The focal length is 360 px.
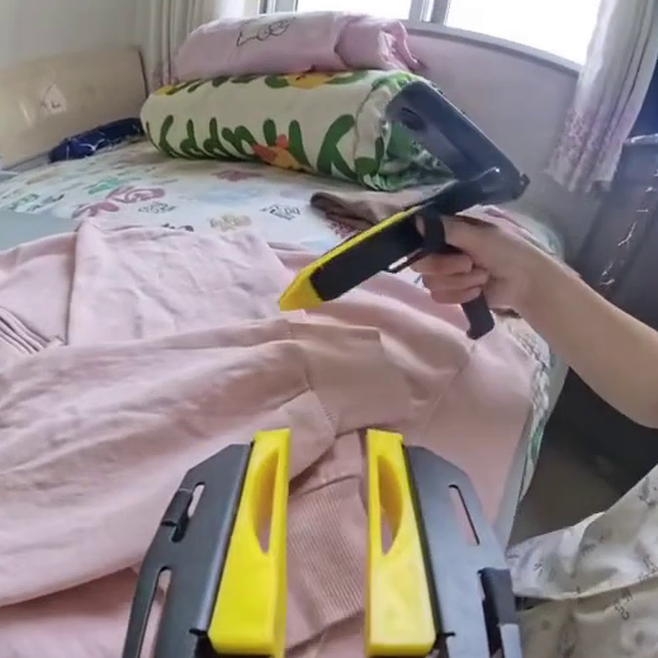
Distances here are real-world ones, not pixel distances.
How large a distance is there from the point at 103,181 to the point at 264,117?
507 millimetres

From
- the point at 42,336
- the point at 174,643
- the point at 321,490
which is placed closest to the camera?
the point at 174,643

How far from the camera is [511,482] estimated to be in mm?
251

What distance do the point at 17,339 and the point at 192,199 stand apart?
1.669ft

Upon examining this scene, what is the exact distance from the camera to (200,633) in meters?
0.05

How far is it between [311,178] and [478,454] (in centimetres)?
89.3

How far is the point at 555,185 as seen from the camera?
1141mm

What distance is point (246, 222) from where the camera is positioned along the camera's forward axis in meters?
0.63

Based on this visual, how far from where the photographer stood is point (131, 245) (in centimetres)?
48.2

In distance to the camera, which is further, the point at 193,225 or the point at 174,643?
the point at 193,225

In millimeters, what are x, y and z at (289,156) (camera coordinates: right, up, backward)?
(-109, 503, -995)

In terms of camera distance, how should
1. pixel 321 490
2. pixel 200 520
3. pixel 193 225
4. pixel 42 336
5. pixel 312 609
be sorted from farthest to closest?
1. pixel 193 225
2. pixel 42 336
3. pixel 321 490
4. pixel 312 609
5. pixel 200 520

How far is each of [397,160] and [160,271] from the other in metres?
0.81

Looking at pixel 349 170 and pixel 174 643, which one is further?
pixel 349 170

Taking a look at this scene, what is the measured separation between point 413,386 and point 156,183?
90.6 centimetres

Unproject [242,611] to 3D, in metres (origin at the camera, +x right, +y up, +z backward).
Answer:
(-0.017, -0.054, -0.053)

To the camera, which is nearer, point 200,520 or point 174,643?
point 174,643

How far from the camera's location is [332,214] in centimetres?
70.3

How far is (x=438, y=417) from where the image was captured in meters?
0.29

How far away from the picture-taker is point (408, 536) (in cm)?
7.1

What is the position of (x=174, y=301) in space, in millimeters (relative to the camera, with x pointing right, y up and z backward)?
(-167, 36, -375)

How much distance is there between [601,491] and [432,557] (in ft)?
4.13

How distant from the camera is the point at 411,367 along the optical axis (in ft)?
1.06
